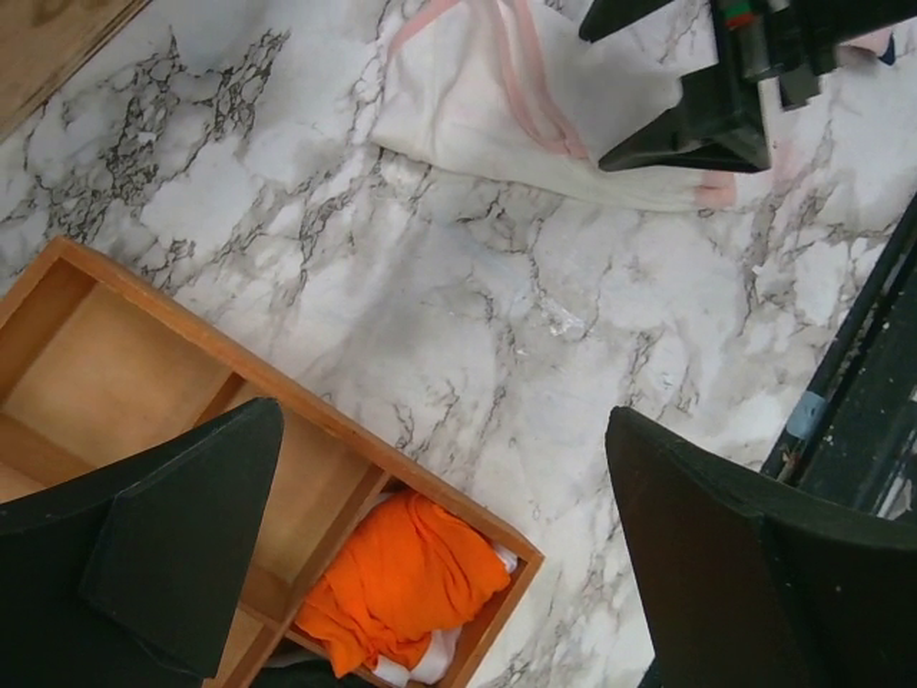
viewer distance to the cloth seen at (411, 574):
26.1 cm.
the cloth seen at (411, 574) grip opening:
8.0 cm.
